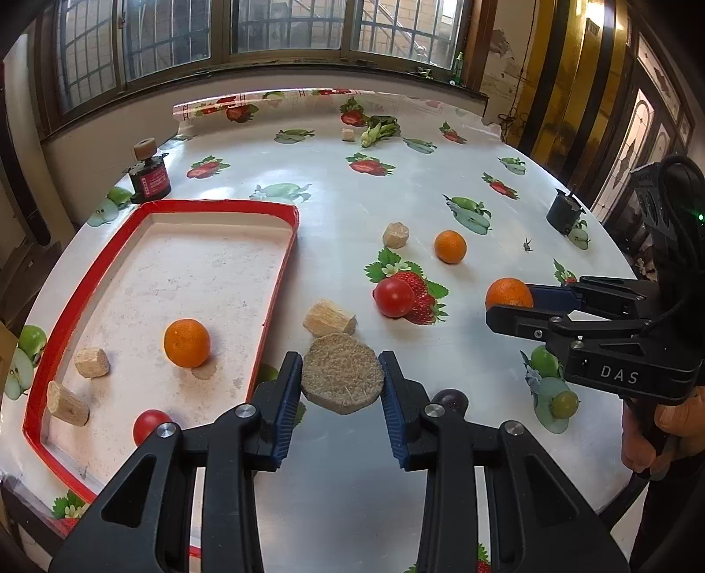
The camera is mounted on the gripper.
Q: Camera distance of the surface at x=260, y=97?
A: 17.2in or so.
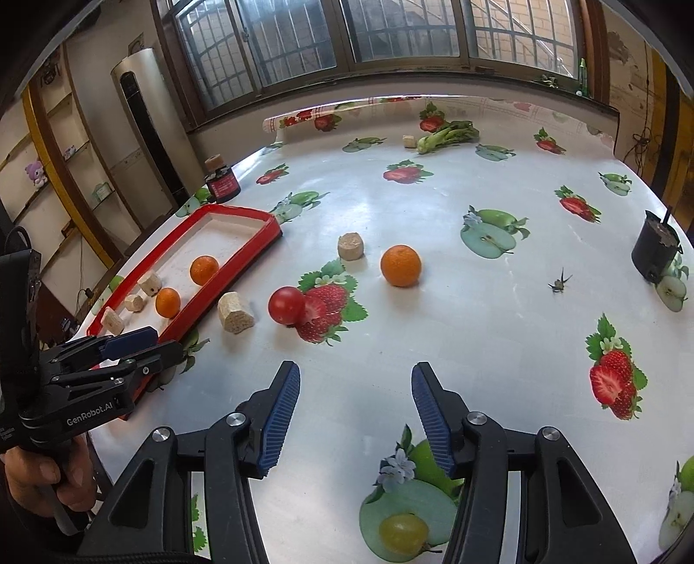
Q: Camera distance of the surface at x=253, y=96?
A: 52.1in or so.
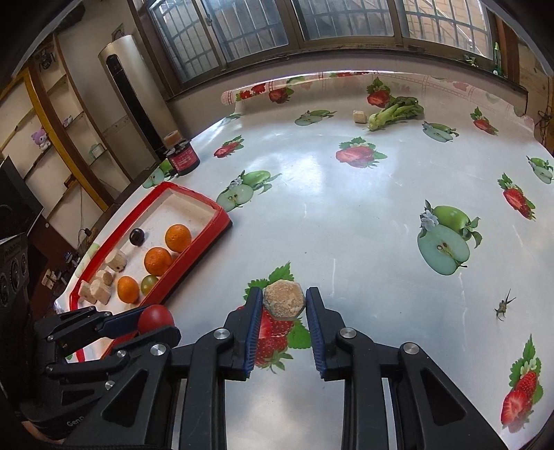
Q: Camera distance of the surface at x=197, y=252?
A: 8.7in or so.
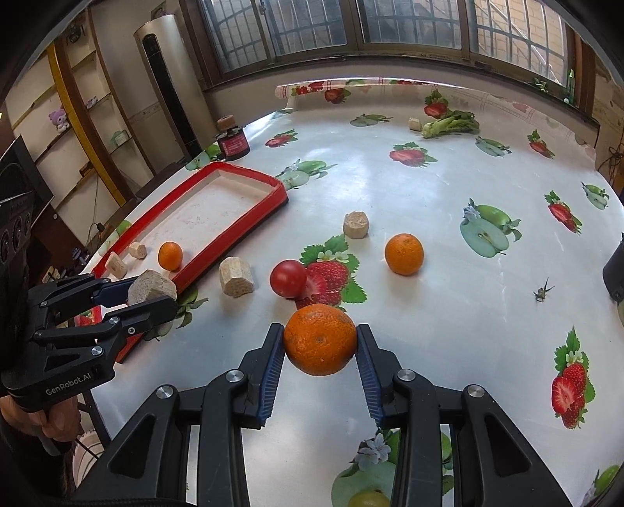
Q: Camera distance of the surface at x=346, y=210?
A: 10.5in or so.
